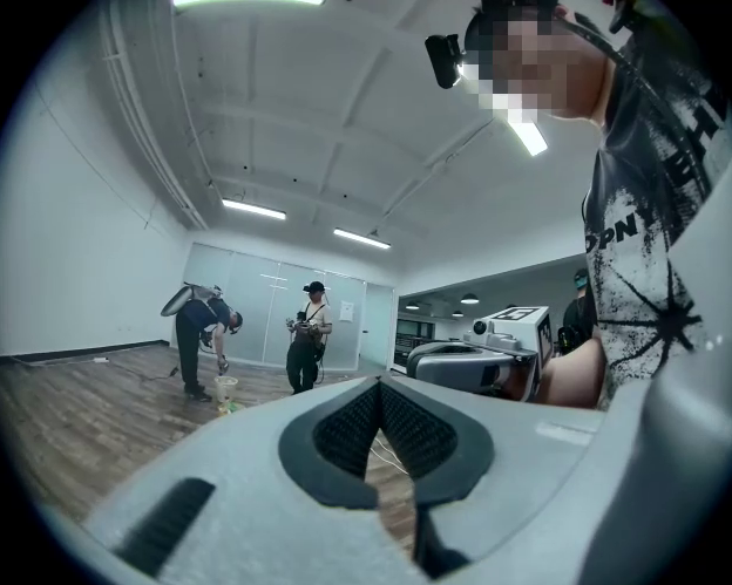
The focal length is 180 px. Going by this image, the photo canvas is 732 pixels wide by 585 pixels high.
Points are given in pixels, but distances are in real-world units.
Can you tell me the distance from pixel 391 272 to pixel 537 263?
3737 mm

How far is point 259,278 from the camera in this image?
382.1 cm

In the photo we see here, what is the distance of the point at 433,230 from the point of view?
4.327 m

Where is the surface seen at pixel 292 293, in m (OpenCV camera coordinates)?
(-1.753, 0.027, 4.089)

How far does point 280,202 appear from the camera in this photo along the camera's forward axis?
3719mm

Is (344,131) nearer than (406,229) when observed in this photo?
Yes

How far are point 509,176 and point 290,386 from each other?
5358mm

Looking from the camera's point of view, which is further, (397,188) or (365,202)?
(365,202)

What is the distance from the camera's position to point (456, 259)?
143.28 inches

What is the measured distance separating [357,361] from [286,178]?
4616 mm

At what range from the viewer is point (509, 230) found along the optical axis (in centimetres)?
255.8

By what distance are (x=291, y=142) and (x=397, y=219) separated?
2797 mm

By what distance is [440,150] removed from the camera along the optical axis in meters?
2.231

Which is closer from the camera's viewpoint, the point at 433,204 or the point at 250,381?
the point at 250,381

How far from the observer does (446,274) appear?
3.869 meters

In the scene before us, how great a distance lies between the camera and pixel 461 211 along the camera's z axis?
351.1 centimetres

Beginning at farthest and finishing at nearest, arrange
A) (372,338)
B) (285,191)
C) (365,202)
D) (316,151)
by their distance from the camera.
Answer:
1. (372,338)
2. (365,202)
3. (285,191)
4. (316,151)

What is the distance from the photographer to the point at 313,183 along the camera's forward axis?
3316mm

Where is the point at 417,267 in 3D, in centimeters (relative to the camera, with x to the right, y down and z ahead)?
(142.5, -69.3, 481.6)

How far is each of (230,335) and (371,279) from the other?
380.0cm

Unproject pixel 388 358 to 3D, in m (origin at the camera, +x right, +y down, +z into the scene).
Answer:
(0.644, 1.877, 4.850)

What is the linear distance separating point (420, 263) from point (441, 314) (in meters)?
2.042

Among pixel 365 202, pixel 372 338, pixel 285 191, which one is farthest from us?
pixel 372 338
